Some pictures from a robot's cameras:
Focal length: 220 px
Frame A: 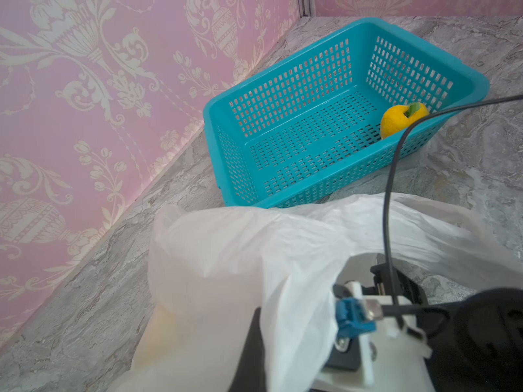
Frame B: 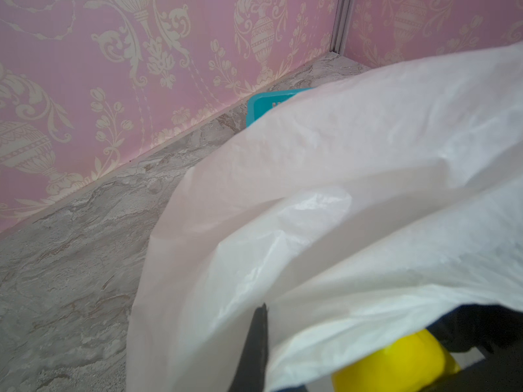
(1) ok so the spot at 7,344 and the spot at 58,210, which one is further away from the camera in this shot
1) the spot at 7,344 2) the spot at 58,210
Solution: 2
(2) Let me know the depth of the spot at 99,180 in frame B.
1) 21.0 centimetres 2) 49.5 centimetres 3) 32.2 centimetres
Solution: 2
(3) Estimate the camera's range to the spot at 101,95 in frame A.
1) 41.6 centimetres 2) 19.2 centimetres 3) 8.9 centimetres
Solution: 1
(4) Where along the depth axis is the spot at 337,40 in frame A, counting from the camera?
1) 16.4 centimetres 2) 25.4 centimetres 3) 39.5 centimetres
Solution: 3
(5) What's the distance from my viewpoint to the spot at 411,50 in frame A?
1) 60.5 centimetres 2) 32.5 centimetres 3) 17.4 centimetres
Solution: 2
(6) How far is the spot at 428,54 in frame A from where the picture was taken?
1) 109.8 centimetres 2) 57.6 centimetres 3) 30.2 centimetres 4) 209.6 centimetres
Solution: 3
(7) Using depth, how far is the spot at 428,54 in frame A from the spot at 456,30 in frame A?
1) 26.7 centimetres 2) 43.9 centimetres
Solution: 1
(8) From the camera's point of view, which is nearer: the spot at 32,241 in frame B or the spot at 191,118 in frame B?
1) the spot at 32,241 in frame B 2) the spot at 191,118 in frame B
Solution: 1
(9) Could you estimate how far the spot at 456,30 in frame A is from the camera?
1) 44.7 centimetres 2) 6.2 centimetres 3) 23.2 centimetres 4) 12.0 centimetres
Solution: 1
